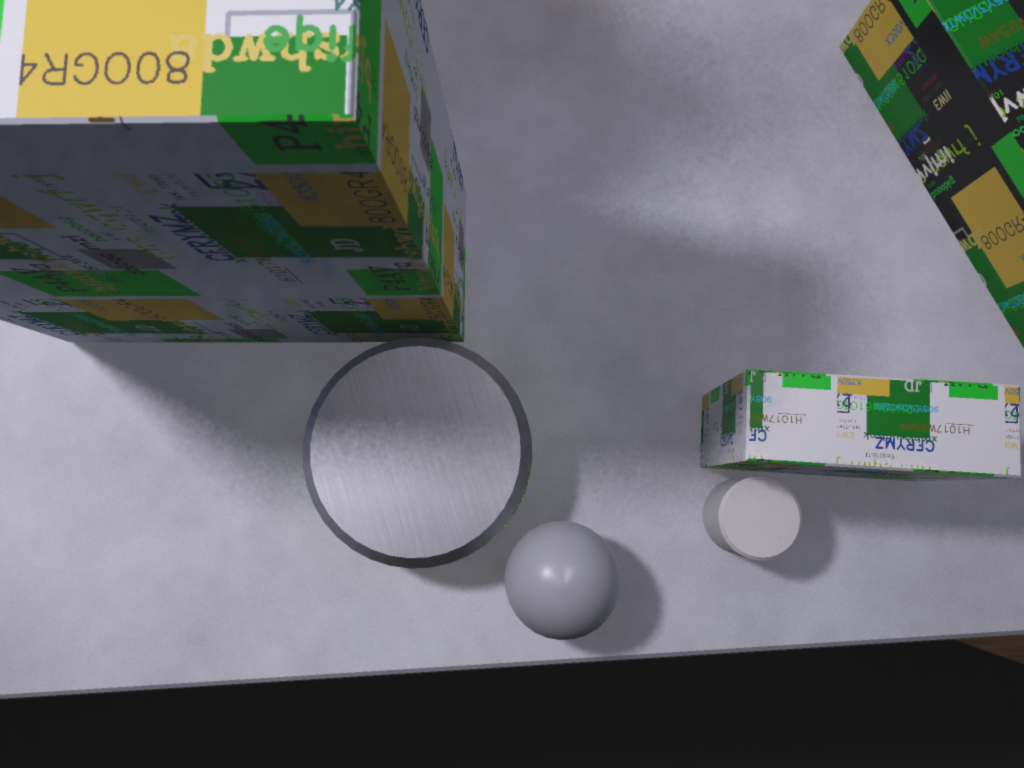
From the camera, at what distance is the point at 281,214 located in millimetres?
177

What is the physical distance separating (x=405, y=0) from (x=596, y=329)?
0.558ft

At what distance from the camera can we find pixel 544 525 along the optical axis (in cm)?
29.2

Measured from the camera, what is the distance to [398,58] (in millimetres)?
173

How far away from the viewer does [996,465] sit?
0.802ft

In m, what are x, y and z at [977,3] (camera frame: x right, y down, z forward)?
(0.164, -0.134, 0.279)

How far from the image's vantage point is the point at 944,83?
29.2 centimetres

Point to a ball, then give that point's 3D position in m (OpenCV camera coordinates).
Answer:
(562, 580), at (0.017, 0.068, 0.272)

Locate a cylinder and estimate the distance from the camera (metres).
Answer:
(753, 517), 0.285 metres

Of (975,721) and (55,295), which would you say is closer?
(55,295)

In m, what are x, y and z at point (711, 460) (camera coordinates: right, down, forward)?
(0.075, 0.029, 0.297)

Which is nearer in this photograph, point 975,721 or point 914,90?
point 914,90

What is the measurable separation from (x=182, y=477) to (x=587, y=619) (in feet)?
0.571

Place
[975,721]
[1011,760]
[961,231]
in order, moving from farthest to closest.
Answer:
1. [975,721]
2. [1011,760]
3. [961,231]

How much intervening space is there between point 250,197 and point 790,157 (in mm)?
247

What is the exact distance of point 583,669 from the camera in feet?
3.437

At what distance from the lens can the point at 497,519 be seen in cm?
28.4

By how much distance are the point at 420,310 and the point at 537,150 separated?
109 mm

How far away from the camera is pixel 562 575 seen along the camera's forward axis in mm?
273
